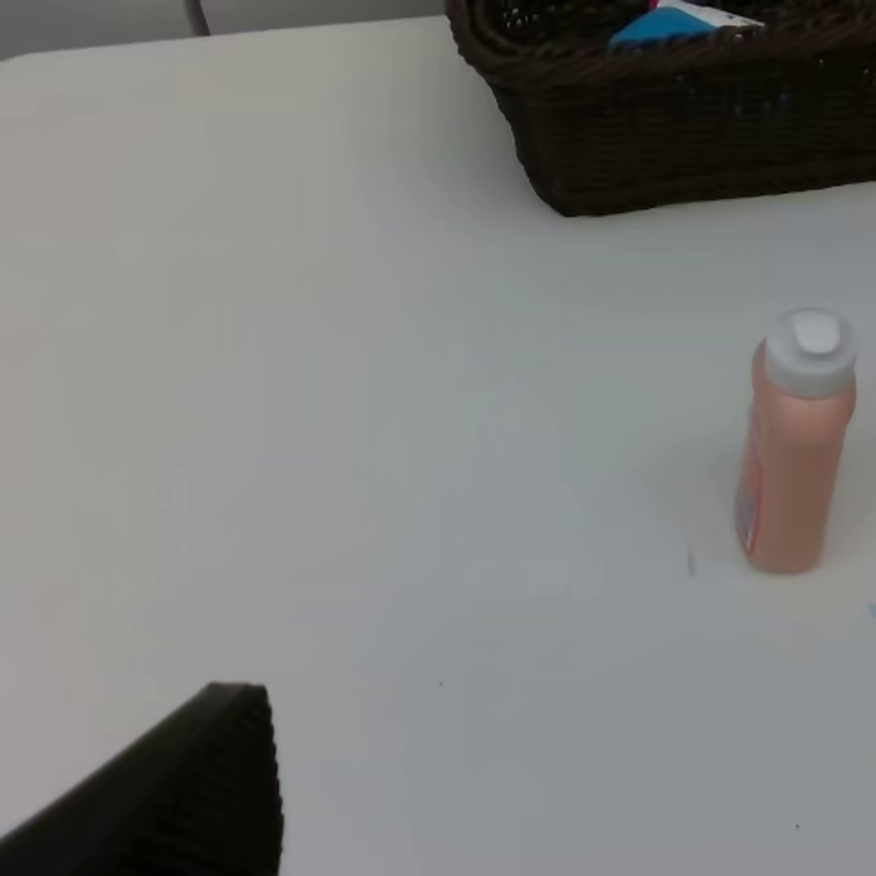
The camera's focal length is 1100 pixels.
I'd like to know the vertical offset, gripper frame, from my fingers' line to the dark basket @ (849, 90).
0.027 m up
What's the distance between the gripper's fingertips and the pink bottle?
0.231 m
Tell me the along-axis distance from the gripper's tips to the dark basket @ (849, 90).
0.415 m
